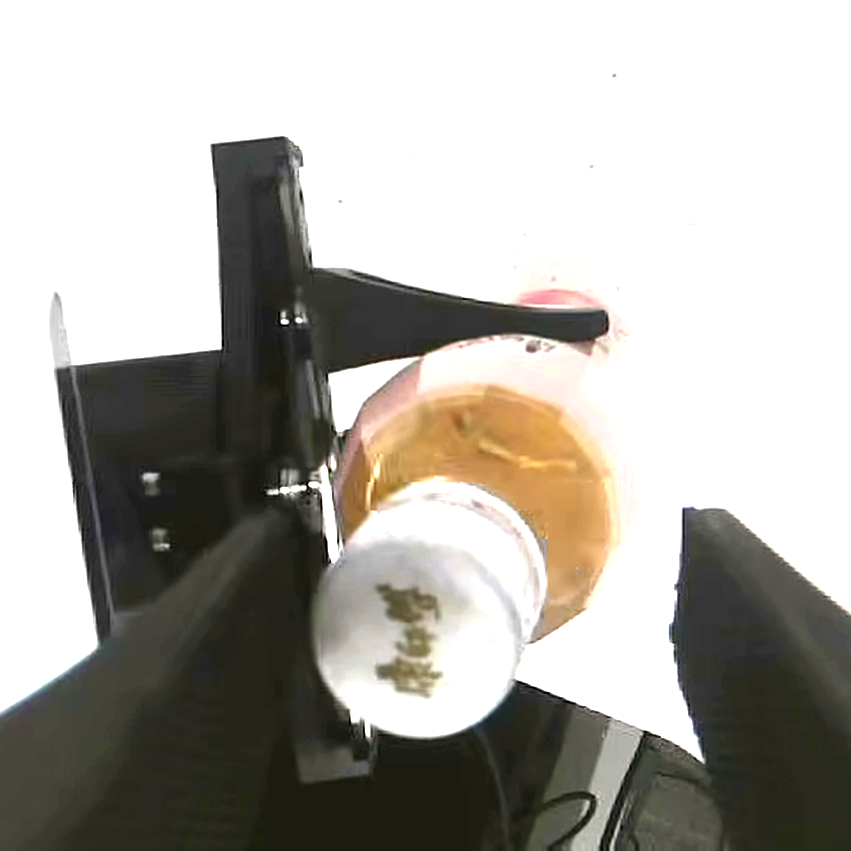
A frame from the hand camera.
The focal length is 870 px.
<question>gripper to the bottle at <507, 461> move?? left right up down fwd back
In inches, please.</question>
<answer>0.2 inches to the right; 0.2 inches up; 0.9 inches forward</answer>
